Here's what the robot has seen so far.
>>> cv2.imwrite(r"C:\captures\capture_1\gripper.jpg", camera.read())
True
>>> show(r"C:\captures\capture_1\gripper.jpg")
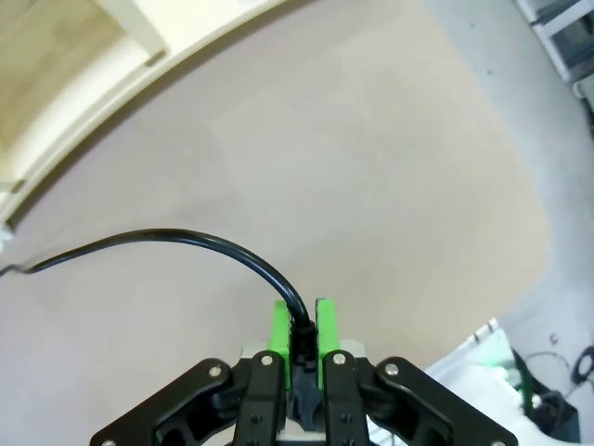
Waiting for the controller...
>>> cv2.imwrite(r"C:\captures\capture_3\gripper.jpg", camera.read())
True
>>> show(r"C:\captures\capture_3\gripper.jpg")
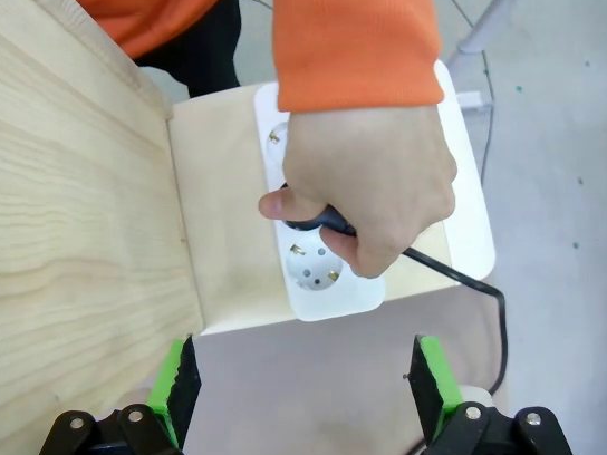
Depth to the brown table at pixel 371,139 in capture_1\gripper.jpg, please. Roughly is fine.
The brown table at pixel 371,139 in capture_1\gripper.jpg is at a depth of 319 mm.
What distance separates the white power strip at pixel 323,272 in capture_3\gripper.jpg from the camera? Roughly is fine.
From where the picture was taken, the white power strip at pixel 323,272 in capture_3\gripper.jpg is about 277 mm away.
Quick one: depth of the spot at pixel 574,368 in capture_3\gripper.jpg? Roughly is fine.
The camera is separated from the spot at pixel 574,368 in capture_3\gripper.jpg by 1244 mm.
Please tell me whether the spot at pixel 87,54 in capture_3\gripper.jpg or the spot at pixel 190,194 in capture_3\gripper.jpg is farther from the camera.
Of the spot at pixel 87,54 in capture_3\gripper.jpg and the spot at pixel 190,194 in capture_3\gripper.jpg, the more remote from the camera is the spot at pixel 190,194 in capture_3\gripper.jpg.
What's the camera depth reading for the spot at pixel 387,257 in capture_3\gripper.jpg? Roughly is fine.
The spot at pixel 387,257 in capture_3\gripper.jpg lies at roughly 184 mm from the camera.
